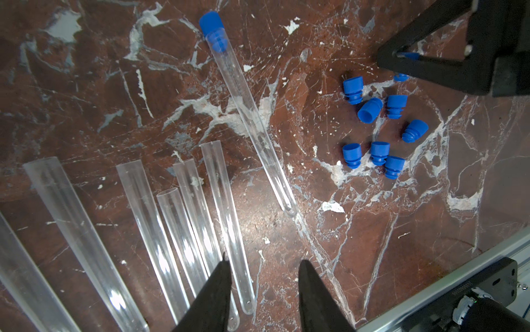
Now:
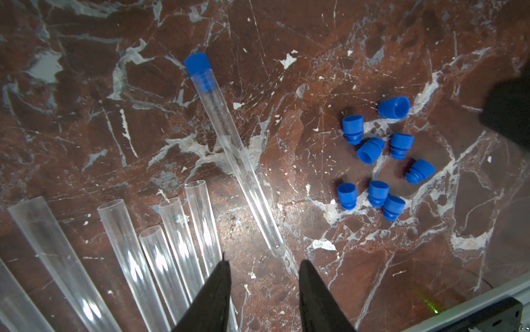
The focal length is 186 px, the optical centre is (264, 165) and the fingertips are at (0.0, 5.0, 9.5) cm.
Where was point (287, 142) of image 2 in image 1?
[294, 104]
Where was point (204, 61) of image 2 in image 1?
[218, 20]
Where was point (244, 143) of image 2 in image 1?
[255, 103]
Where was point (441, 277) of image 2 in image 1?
[442, 238]
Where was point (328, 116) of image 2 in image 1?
[329, 80]
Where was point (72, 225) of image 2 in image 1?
[86, 189]
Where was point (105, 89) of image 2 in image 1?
[122, 49]
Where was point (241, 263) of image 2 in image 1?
[255, 228]
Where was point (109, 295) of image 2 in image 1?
[122, 266]
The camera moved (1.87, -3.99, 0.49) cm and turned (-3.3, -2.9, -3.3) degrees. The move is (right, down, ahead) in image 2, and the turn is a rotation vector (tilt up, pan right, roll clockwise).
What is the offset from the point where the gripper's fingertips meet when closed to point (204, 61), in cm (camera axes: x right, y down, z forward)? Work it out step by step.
Match in image 1: (218, 20)
Lens distortion: small
With the camera's turn undone = (218, 20) rotated by (3.3, 2.9, 3.3) degrees = (235, 1)
Disparity in y = 1 - 61 = -60 px
Pixels from centre = 1 - 165 = -164 px
Depth = (focal length * move down - pixels from centre * move ahead) / disparity = (186 * (-3.99) - (-164) * 0.49) / (-60) = (-742.14 - (-80.36)) / (-60) = -661.78 / (-60) = 11.0 cm
Right of the camera ≈ -3.5 cm
Down from the camera ≈ -5.7 cm
Offset = (right, down, depth) - fingertips = (-3.5, -5.7, 11.0) - (0.0, 5.0, 9.5) = (-3.5, -10.7, 1.5) cm
Is that point where the fingertips would close? no
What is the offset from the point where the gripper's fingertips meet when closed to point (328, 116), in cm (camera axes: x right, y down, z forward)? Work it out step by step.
Match in image 1: (329, 80)
Lens distortion: small
With the camera's turn undone = (329, 80) rotated by (3.3, 2.9, 3.3) degrees = (347, 69)
Disparity in y = 69 - 116 = -47 px
Pixels from centre = 69 - 165 = -96 px
Depth = (focal length * move down - pixels from centre * move ahead) / disparity = (186 * (-3.99) - (-96) * 0.49) / (-47) = (-742.14 - (-47.04)) / (-47) = -695.1 / (-47) = 14.8 cm
Right of the camera ≈ 5.1 cm
Down from the camera ≈ -3.6 cm
Offset = (right, down, depth) - fingertips = (5.1, -3.6, 14.8) - (0.0, 5.0, 9.5) = (5.1, -8.6, 5.3) cm
Is that point where the fingertips would close? no
